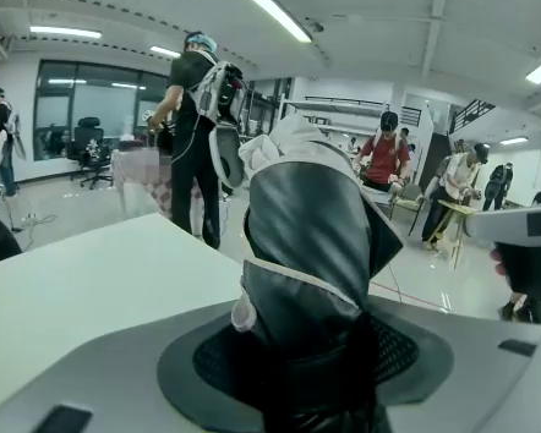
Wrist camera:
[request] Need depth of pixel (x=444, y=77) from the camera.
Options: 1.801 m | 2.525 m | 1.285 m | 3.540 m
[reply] 1.801 m
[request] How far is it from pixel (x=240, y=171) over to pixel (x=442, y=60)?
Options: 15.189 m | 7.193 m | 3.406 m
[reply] 3.406 m
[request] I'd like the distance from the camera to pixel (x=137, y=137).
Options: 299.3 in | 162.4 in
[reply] 162.4 in
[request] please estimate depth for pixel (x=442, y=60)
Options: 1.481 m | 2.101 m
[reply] 1.481 m
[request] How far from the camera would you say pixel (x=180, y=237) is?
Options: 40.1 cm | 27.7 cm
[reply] 40.1 cm
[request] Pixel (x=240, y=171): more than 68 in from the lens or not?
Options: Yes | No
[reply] No
